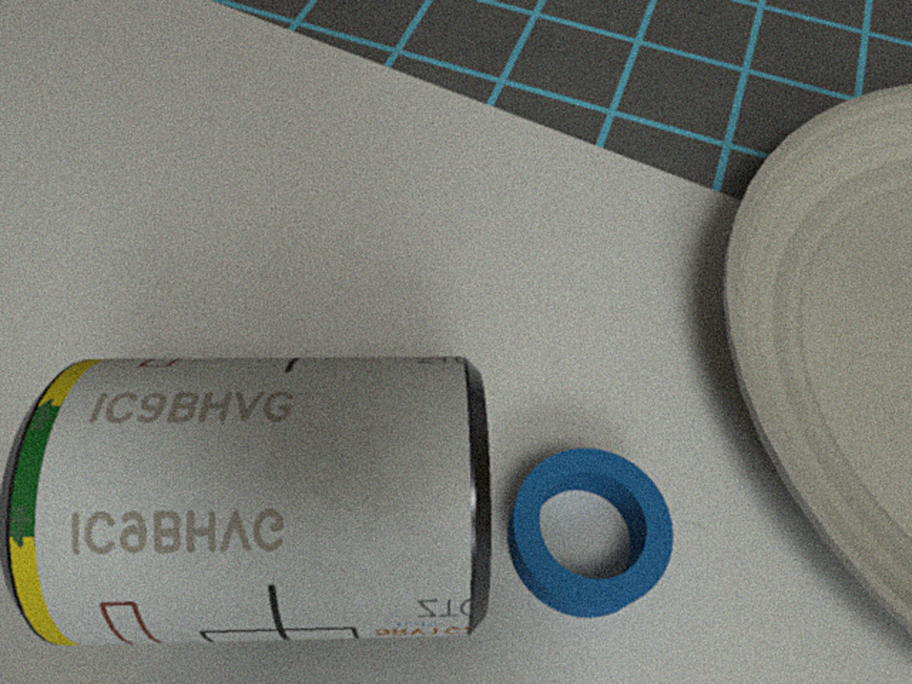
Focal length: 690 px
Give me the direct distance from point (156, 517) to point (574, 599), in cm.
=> 11.4 centimeters
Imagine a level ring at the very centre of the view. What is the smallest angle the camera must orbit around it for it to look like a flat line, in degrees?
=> 61 degrees
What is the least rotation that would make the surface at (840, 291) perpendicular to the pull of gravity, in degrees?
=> 0 degrees
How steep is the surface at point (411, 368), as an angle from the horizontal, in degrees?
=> 40 degrees
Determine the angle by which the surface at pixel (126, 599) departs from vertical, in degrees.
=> 34 degrees
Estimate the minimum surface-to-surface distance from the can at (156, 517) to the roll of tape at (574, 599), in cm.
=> 1.1 centimeters
